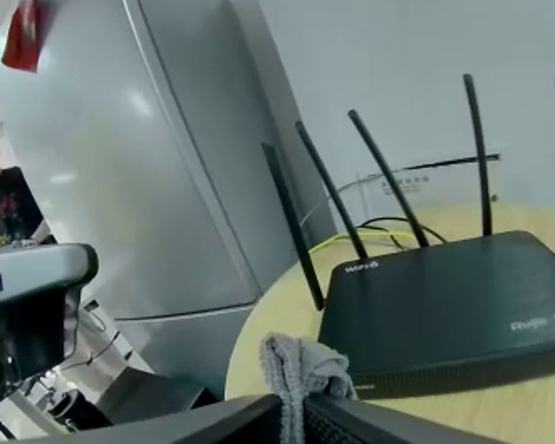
I want the one farther from the camera, the spot at pixel 368,191 or the spot at pixel 203,282. spot at pixel 368,191
depth from camera for the spot at pixel 210,434
Use meters. Leave out the unit. 0.057
Could you work out the distance between the spot at pixel 151,335 and the spot at pixel 91,270? Use meters. Leave out the unit. 0.560
The spot at pixel 91,270 and the spot at pixel 103,180: which is further from the camera? spot at pixel 103,180
Next, the distance between the spot at pixel 368,191 and the spot at pixel 103,180. Use meters. Leave out the unit. 0.552
Depth to the spot at pixel 368,302, please. Use meters. Leave out the unit. 0.225
